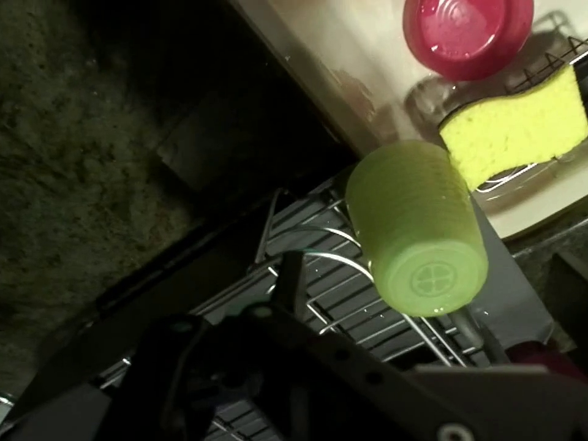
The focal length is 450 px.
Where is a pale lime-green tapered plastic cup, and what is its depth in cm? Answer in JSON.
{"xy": [413, 219], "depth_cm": 21.6}
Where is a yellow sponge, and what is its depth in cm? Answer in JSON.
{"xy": [509, 132], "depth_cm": 38.9}
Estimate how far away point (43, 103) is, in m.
0.33
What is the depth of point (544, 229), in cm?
39.3
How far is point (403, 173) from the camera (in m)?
0.24
